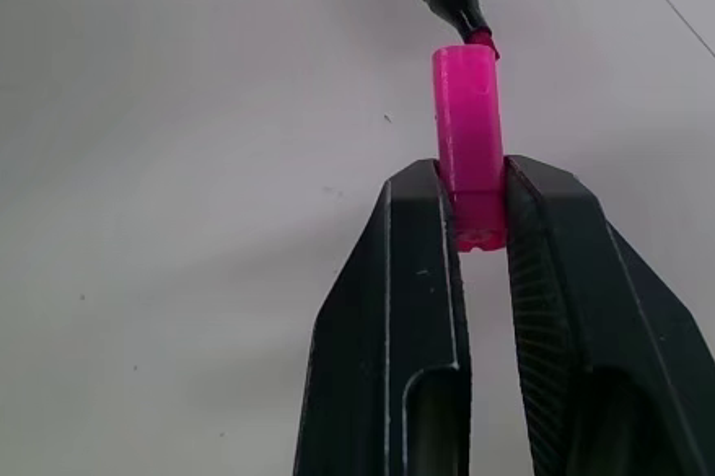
How far from the camera would you say the bright pink cap is? About 9.8 cm
